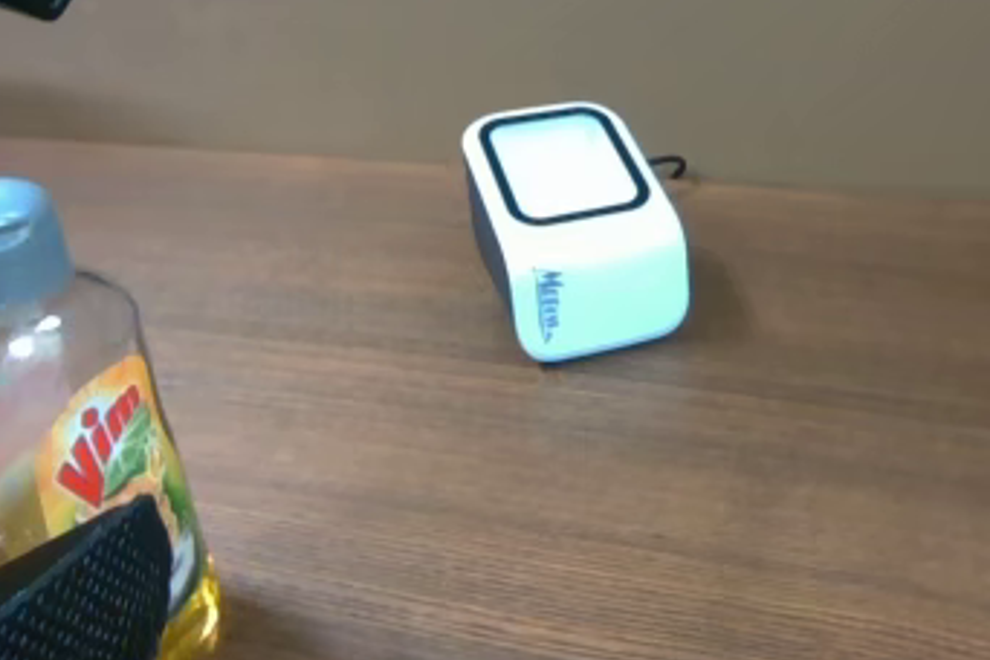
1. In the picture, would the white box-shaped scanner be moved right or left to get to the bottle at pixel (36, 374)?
left
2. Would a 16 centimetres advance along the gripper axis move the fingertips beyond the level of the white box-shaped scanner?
no
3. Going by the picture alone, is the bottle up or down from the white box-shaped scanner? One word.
down
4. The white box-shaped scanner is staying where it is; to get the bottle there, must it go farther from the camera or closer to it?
farther
